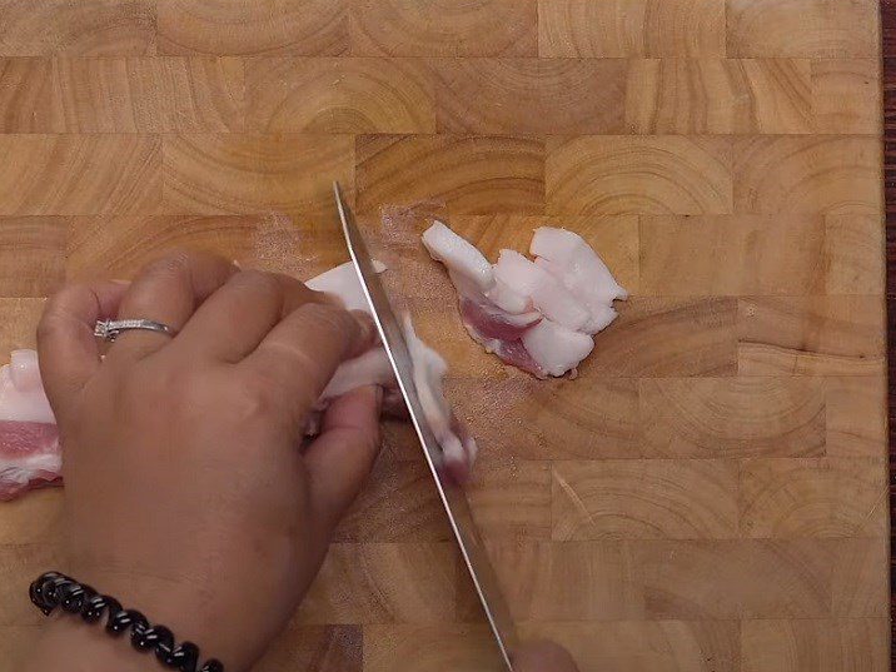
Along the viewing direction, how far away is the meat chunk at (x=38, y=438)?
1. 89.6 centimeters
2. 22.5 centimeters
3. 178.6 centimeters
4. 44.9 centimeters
4.
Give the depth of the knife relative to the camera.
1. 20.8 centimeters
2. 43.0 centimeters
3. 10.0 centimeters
2.
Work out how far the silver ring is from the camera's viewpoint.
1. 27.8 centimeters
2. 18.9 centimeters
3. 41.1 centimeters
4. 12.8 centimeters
3.
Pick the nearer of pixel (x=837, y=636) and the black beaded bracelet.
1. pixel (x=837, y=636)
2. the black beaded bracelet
2.
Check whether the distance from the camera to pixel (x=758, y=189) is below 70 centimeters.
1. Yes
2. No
1.
